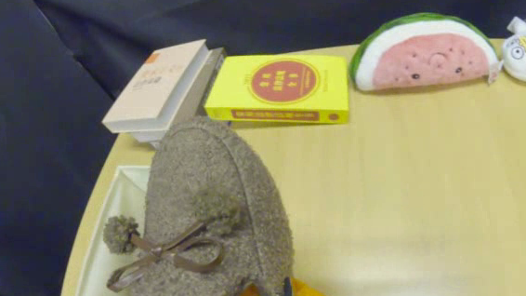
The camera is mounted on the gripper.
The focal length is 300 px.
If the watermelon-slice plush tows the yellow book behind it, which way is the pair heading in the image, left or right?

right

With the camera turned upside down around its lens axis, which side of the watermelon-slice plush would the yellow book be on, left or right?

right

